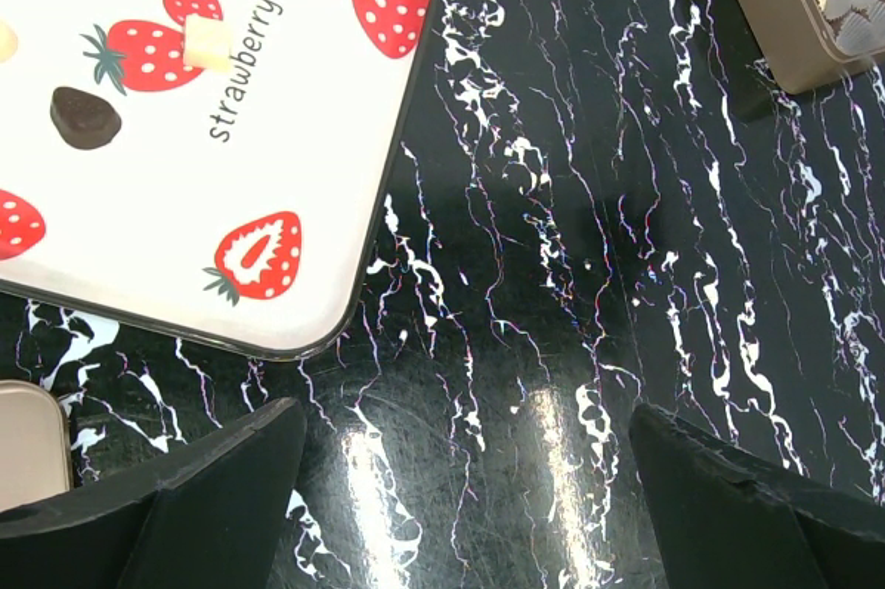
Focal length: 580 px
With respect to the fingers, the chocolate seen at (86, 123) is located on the left.
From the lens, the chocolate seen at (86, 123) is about 0.32 meters away.
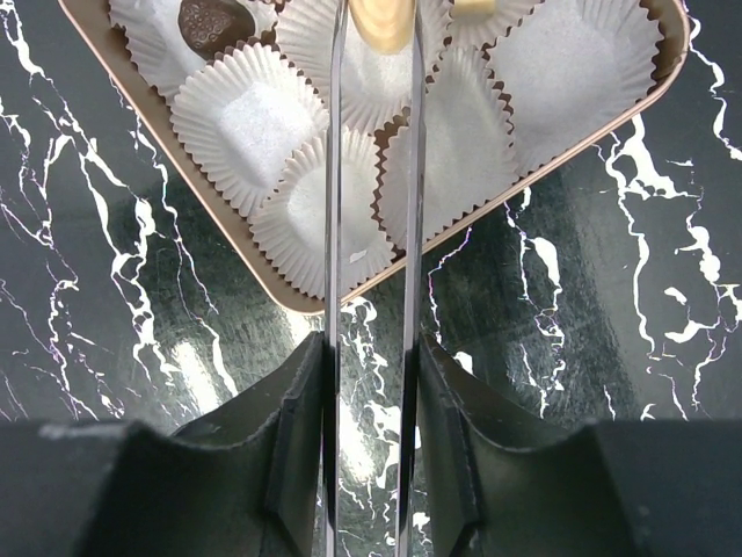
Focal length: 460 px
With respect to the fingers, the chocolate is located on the left.
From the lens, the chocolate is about 0.21 meters away.
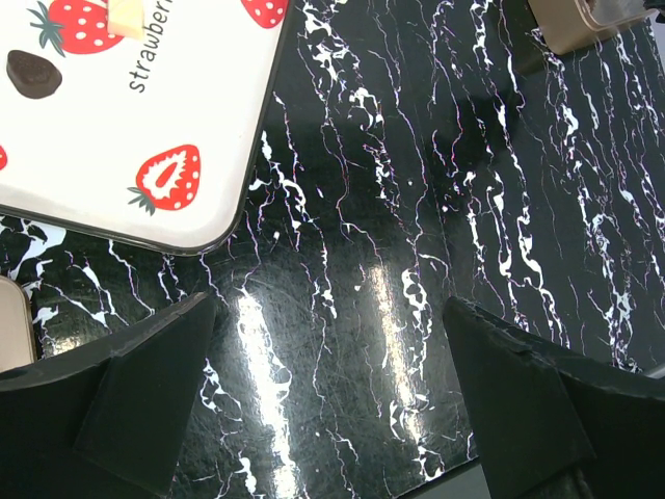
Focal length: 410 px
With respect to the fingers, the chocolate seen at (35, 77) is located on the left.
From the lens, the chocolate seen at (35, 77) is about 0.29 meters away.
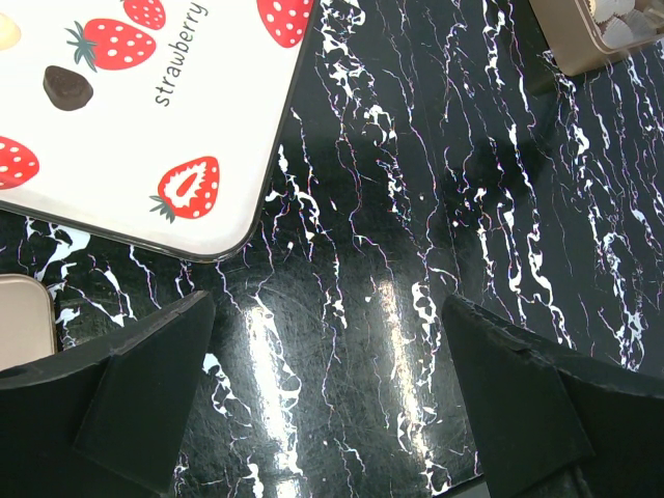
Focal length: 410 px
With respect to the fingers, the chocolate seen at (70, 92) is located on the left.
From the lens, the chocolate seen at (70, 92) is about 0.31 meters away.
